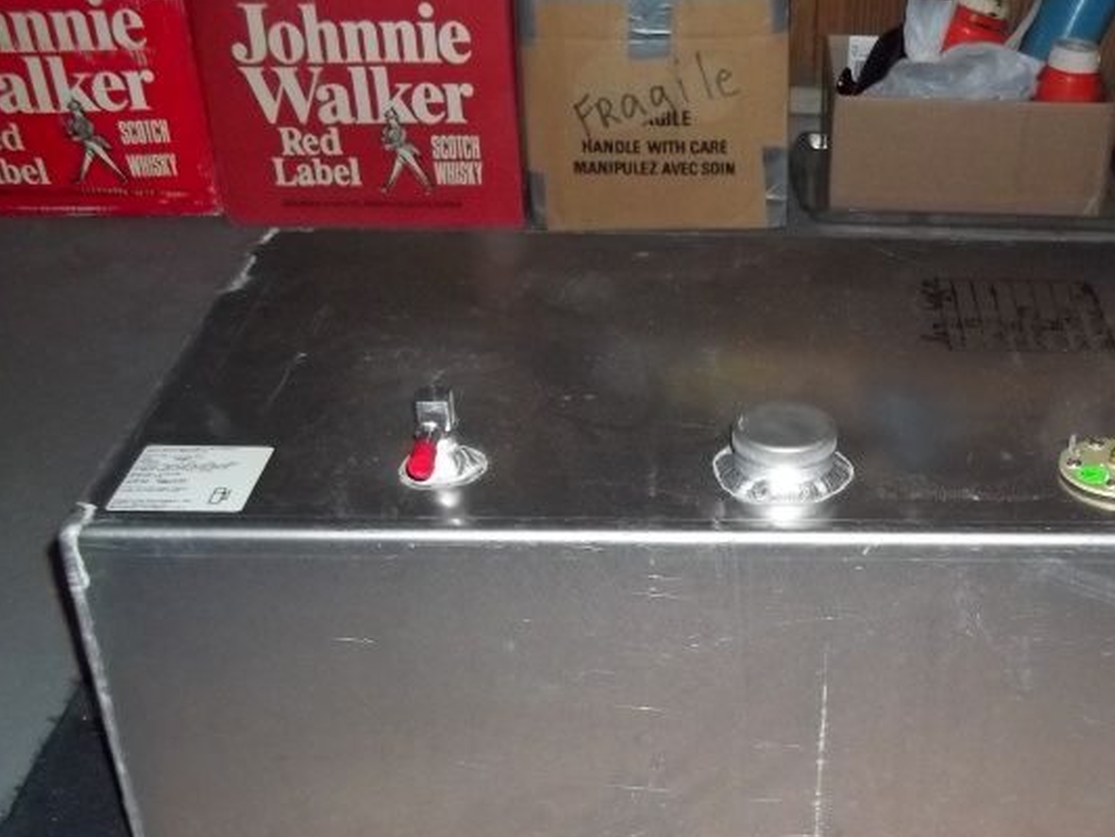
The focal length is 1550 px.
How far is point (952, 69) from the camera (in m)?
2.098
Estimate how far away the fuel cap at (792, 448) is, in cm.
92.1
